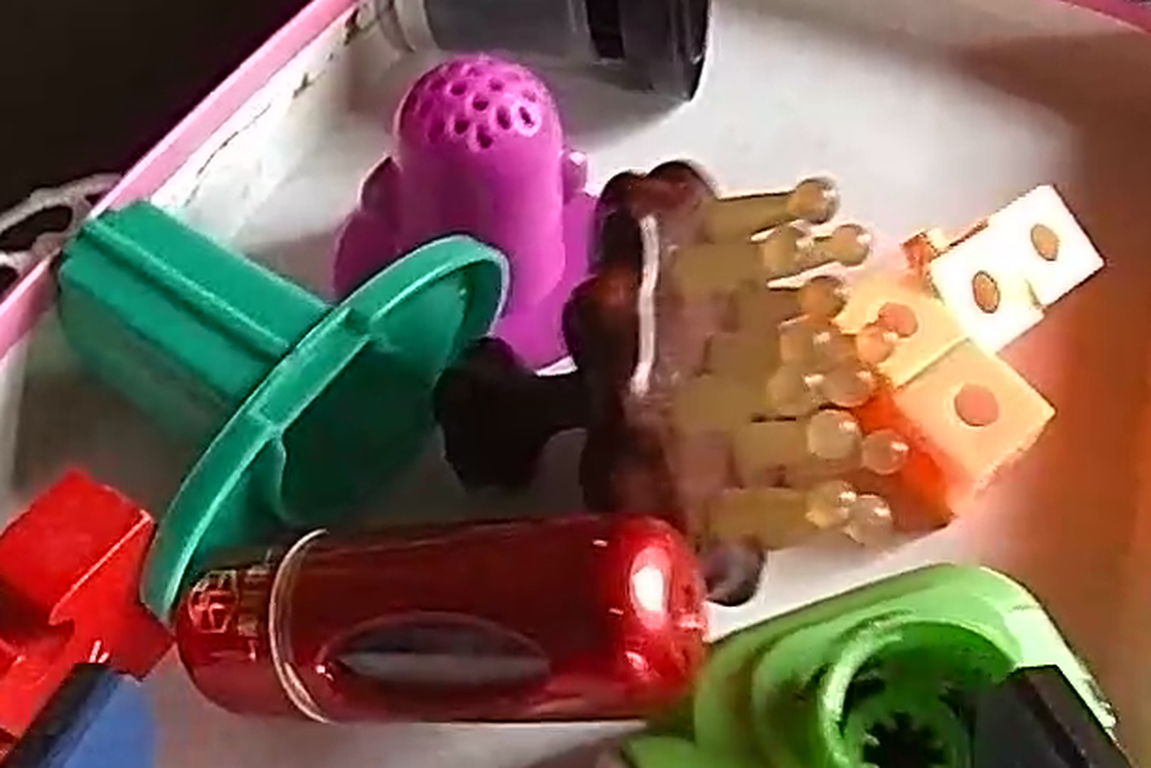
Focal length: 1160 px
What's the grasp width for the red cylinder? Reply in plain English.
My estimate is 2.4 cm.
